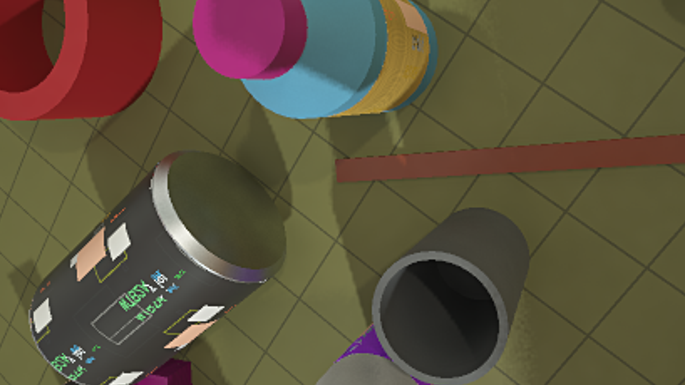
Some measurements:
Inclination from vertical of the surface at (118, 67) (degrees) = 0
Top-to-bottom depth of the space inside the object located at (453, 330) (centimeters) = 7.4
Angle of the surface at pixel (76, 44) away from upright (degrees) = 89
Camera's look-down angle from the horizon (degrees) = 63
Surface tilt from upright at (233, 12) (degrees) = 90
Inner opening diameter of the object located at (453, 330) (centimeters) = 4.1
